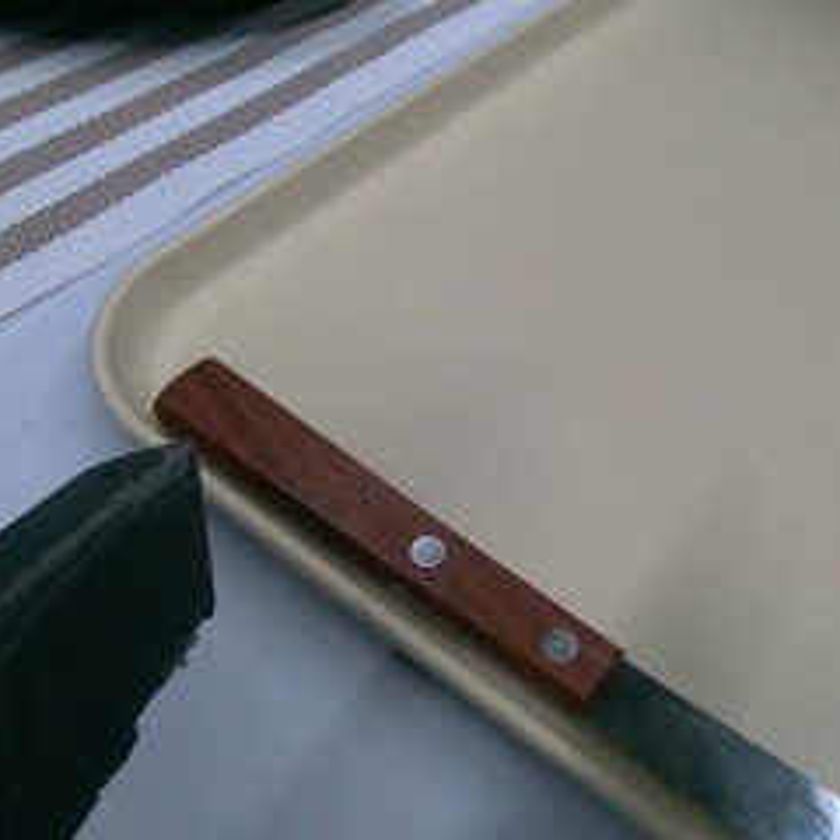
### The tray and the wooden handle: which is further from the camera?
The tray.

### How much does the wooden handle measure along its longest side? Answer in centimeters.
9.7 centimeters.

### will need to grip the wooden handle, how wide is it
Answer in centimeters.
1.5 centimeters.

